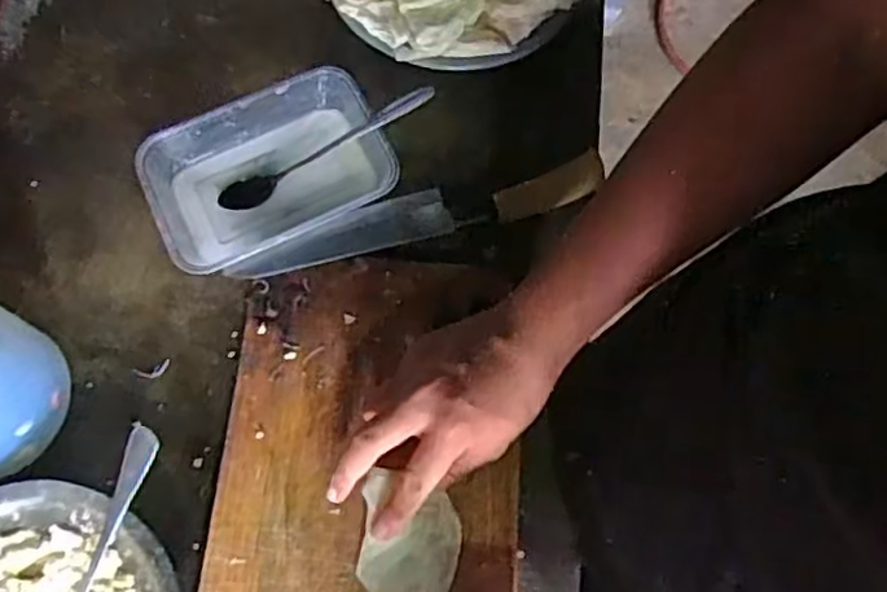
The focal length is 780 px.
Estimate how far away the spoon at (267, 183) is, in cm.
58.4
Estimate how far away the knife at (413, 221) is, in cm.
56.8
